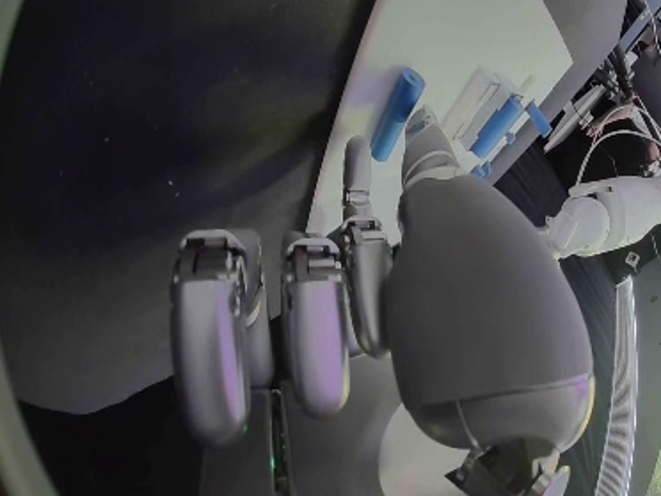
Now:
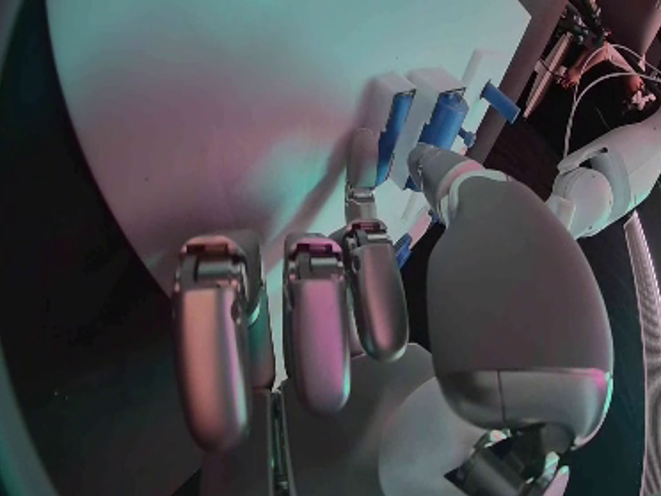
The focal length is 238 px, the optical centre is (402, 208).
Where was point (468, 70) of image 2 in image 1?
[523, 85]
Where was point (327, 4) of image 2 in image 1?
[483, 16]
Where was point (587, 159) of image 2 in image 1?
[594, 192]
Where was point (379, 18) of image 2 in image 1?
[496, 34]
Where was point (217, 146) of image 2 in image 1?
[414, 59]
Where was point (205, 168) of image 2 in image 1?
[402, 67]
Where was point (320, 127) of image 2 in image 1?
[450, 80]
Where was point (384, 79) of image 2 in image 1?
[486, 69]
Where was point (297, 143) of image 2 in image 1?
[438, 83]
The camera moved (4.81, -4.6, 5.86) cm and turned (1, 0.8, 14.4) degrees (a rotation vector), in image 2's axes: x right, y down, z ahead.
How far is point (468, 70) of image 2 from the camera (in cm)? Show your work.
Match in image 1: (523, 85)
Lens distortion: too large to triangulate
Depth by eye ≈ 18.5 cm
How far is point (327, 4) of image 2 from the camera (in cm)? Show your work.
Match in image 1: (483, 16)
Lens distortion: too large to triangulate
Depth by eye ≈ 6.7 cm
